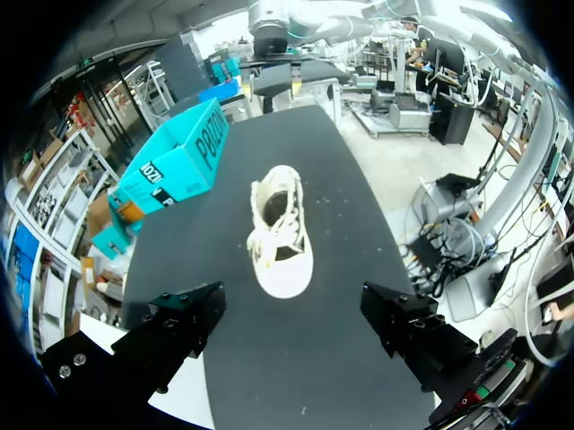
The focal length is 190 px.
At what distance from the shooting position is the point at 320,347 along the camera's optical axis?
0.24 meters

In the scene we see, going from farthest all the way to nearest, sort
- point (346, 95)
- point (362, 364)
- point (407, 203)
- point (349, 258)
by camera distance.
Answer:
point (346, 95) → point (407, 203) → point (349, 258) → point (362, 364)

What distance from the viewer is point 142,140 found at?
2453 millimetres

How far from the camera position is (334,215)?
0.37 meters

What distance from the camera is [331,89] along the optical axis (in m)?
1.17

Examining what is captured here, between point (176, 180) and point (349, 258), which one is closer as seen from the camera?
point (349, 258)

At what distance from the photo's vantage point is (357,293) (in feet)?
0.91

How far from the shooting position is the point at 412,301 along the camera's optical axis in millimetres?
67

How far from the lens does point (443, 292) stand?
28.26 inches

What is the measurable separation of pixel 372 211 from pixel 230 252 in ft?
0.97

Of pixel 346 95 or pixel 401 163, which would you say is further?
pixel 346 95

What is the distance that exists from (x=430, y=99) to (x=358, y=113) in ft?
3.26

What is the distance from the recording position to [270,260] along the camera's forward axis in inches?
10.50

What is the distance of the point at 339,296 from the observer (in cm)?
27.9

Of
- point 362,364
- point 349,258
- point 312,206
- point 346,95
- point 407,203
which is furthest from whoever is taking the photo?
point 346,95

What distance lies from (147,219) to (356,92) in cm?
333.5

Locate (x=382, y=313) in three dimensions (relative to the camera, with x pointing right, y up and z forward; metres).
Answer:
(0.042, -0.043, 0.074)

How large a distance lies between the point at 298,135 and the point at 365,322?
539 millimetres

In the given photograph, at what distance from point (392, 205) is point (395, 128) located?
104.4 centimetres

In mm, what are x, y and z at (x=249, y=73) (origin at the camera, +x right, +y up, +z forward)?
(-90, 315, 307)

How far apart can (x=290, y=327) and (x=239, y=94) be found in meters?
1.50

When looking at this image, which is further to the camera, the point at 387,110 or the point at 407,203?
the point at 387,110

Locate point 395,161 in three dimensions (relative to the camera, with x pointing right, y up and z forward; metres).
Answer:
(0.910, 0.521, 1.446)
